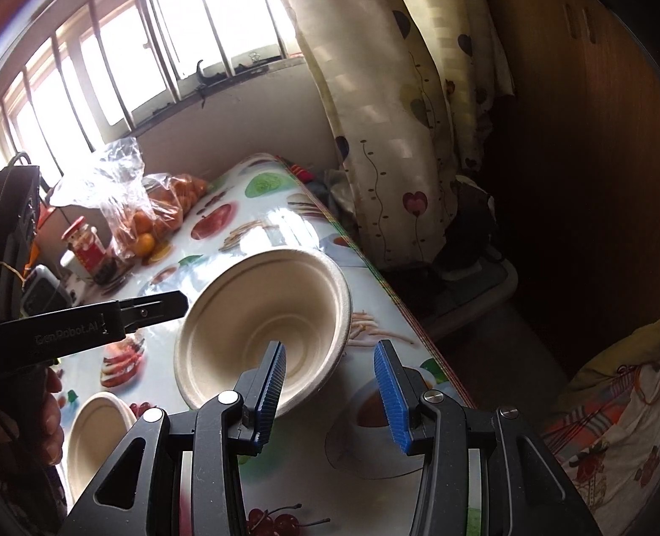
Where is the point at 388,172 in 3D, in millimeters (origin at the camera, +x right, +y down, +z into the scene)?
(93, -154, 392)

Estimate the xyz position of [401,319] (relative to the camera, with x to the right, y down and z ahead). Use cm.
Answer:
(5.5, 3.9, 19.0)

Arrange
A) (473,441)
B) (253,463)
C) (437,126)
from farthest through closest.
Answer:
(437,126) > (253,463) > (473,441)

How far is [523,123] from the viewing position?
1.498 feet

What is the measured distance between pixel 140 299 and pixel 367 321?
15.8 centimetres

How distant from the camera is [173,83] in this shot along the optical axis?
16.66 inches

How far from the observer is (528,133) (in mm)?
459

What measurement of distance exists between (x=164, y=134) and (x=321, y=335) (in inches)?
24.56

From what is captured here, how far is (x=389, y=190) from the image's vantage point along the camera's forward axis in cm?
40.5

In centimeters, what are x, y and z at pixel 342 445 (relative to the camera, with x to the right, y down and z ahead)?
(0.8, 10.7, 13.1)

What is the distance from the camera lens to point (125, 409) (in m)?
0.12

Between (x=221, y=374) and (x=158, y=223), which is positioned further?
(x=158, y=223)

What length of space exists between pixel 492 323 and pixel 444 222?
1.791 feet

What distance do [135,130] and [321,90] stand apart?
0.49 metres

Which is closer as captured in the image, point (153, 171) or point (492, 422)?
point (492, 422)

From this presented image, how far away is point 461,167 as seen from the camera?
0.68 m

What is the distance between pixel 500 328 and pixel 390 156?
0.70 meters

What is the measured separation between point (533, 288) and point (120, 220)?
3.462ft

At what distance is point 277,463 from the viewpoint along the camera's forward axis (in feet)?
0.43

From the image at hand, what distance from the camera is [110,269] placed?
376 mm

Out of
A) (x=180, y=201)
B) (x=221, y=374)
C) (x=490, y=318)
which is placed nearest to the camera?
(x=221, y=374)

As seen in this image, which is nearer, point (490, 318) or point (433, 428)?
point (433, 428)

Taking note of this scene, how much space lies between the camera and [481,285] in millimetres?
562
